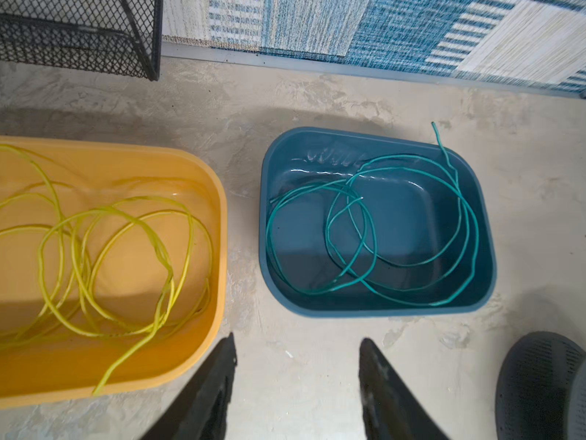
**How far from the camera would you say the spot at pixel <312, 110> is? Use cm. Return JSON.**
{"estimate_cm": 32.4}

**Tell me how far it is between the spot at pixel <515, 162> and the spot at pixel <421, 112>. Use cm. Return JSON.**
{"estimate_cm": 17.9}

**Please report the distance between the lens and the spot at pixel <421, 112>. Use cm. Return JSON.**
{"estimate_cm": 36.8}

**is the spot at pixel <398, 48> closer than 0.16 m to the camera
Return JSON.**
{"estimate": false}

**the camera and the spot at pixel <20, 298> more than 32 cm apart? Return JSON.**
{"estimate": false}

